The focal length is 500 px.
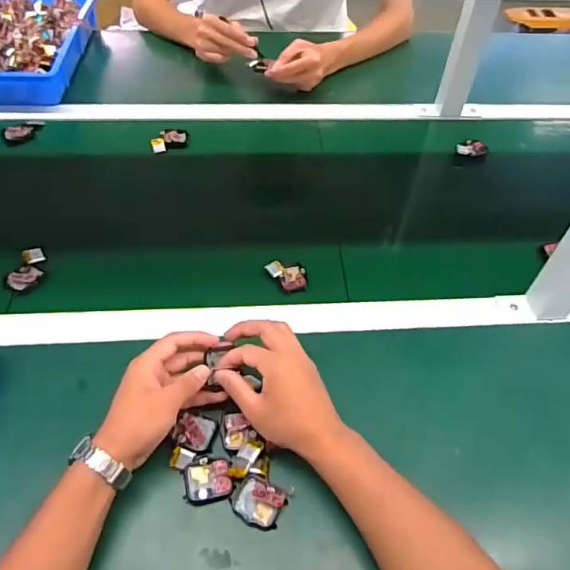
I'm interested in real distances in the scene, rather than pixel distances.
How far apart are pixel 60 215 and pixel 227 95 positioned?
1.761 ft

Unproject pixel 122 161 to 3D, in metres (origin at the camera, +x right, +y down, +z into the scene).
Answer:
(-0.402, -0.307, 1.234)

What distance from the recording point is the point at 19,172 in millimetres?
1140

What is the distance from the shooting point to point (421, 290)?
1.251 metres

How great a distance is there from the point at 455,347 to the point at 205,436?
0.293 metres

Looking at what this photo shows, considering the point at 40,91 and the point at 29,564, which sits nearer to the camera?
the point at 29,564

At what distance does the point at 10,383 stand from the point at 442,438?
1.464 feet

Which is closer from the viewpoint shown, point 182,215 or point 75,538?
point 75,538

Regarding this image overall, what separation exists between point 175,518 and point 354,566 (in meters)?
0.165

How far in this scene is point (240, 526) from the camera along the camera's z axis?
0.460 metres

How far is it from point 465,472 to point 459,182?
758 mm

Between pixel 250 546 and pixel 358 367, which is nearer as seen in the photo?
pixel 250 546

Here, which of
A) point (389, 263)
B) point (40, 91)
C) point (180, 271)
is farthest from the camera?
point (389, 263)

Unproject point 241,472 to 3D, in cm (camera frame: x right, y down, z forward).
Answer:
(-4.0, 17.5, 47.4)

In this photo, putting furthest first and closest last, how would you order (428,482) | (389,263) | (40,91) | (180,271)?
(389,263) > (40,91) > (180,271) > (428,482)

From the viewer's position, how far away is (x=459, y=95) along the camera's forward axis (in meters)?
0.820

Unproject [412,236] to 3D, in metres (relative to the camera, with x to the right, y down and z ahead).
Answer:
(0.319, -0.122, 1.227)

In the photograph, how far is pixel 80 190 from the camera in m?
1.223

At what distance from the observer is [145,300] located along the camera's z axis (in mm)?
642

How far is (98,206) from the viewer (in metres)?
1.257

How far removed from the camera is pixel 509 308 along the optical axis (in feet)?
1.997

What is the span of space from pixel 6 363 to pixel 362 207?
939 mm

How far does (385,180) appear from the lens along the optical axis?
1.219m
